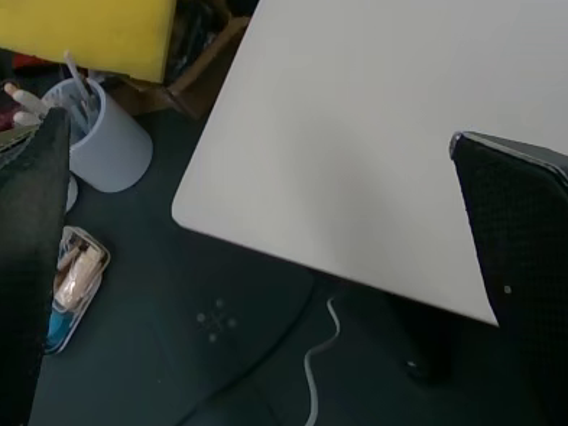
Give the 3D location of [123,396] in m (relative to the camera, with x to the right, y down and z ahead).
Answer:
(-0.241, 0.274, 0.857)

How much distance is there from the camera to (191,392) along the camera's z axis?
0.848m

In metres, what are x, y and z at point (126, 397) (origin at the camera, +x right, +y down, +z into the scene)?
(-0.236, 0.276, 0.857)

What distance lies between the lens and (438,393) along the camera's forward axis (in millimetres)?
838

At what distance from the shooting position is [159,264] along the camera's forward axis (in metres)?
0.882

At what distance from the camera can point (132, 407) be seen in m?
0.852

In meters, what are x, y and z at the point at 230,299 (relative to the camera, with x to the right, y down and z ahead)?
(-0.081, 0.128, 0.860)

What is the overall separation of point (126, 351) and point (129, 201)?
234 millimetres

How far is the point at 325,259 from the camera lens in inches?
7.44

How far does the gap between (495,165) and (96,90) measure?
0.841 m

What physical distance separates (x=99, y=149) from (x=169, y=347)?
0.319 meters

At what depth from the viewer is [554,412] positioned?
78 millimetres

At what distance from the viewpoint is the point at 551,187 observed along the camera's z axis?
2.92 inches

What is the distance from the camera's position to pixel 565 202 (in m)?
0.071

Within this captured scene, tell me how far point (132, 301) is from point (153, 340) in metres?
0.069

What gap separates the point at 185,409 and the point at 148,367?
0.083 meters

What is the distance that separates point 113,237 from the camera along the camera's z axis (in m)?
0.907
